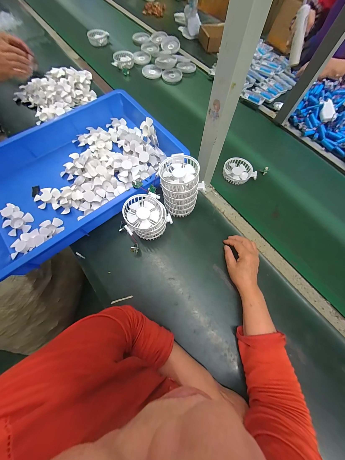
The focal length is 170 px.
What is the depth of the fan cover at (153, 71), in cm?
73.3
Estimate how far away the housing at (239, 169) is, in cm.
53.2
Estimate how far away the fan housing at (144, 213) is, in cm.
38.8
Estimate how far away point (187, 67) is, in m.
0.732
